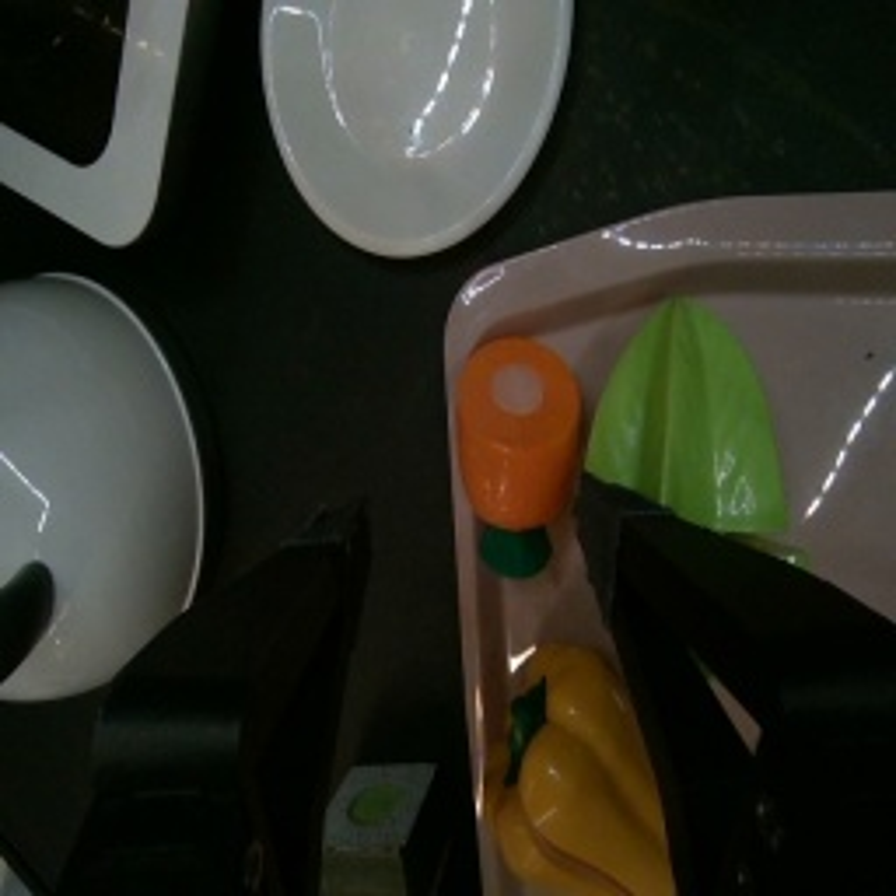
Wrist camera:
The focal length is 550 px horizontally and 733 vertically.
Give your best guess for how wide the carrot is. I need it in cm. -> 3cm wide.
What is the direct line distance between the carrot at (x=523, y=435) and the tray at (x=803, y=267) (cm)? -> Approximately 8cm.
